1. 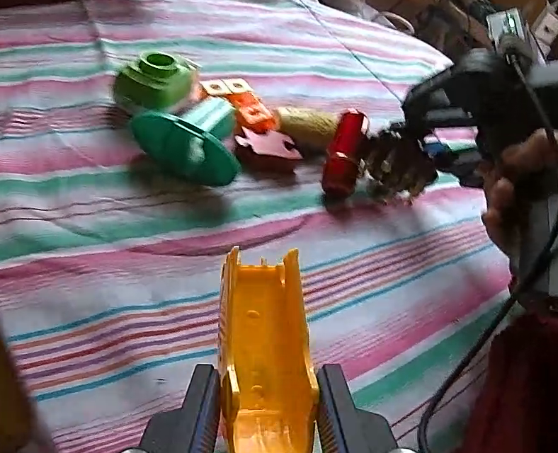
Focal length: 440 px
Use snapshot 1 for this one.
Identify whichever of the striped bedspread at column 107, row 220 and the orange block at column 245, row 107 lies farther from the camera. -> The orange block, I'd say.
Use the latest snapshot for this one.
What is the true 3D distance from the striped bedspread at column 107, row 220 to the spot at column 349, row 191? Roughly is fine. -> 18 cm
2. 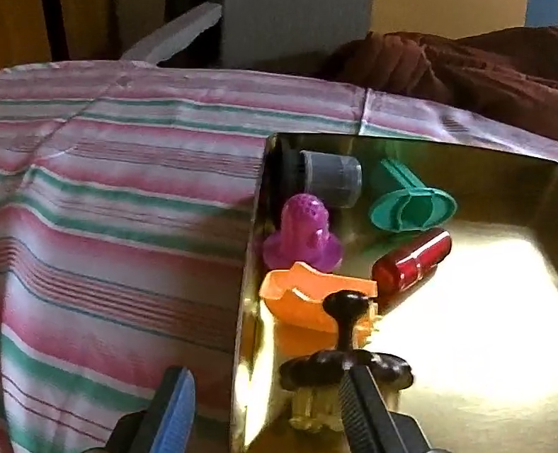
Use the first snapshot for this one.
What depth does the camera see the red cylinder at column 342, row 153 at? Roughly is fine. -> Roughly 32 cm.
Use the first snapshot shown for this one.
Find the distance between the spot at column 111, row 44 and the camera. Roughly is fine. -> The camera is 37 cm from the spot at column 111, row 44.
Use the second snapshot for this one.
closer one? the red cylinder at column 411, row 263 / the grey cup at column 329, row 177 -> The nearer one is the red cylinder.
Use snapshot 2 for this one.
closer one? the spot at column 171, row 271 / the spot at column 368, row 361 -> Pretty sure it's the spot at column 368, row 361.
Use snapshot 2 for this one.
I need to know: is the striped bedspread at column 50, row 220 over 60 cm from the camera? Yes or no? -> No.
